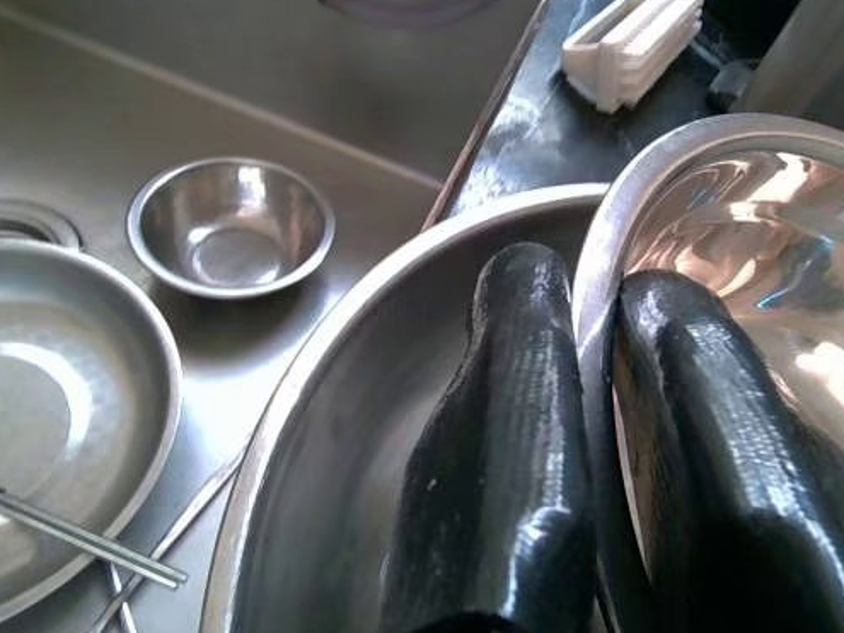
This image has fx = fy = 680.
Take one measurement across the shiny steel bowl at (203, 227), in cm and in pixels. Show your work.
True size ≈ 12.1 cm
Edge pixels: (128, 227), (333, 227)
Size in pixels = 333 − 128 = 205 px
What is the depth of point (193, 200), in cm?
44.5
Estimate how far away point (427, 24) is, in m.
0.436
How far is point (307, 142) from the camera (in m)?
0.514
